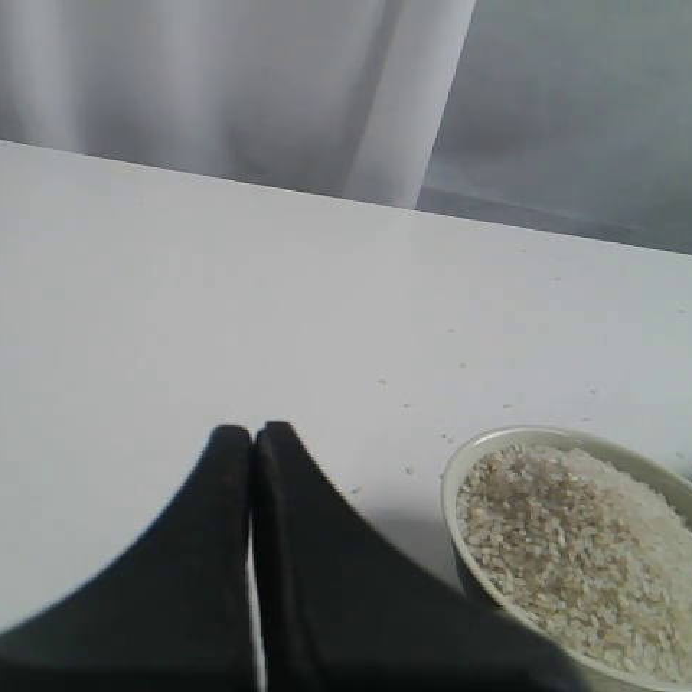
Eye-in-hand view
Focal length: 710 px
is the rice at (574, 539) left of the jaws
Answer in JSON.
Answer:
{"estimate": false}
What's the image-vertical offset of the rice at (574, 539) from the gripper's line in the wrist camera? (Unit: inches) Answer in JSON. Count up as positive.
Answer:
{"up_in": -4.3}
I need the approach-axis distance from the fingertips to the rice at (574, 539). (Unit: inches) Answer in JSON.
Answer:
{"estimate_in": 5.1}
